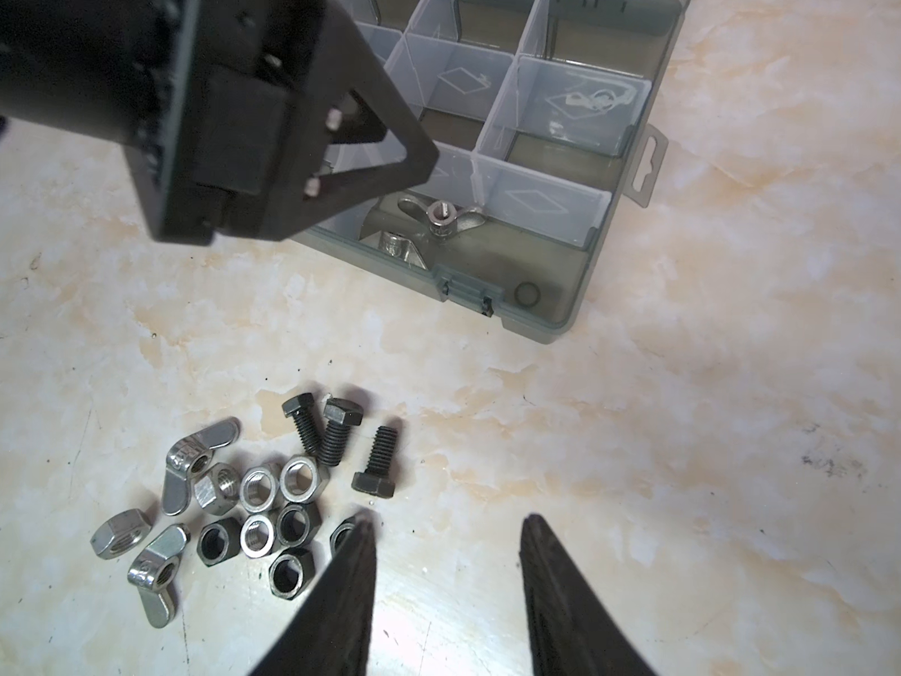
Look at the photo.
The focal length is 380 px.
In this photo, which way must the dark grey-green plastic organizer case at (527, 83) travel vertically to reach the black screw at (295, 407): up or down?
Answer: down
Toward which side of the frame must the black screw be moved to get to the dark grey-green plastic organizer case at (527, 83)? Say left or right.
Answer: right
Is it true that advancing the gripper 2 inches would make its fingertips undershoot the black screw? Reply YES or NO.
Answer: YES
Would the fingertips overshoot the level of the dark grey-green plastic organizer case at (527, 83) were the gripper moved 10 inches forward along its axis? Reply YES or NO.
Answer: YES
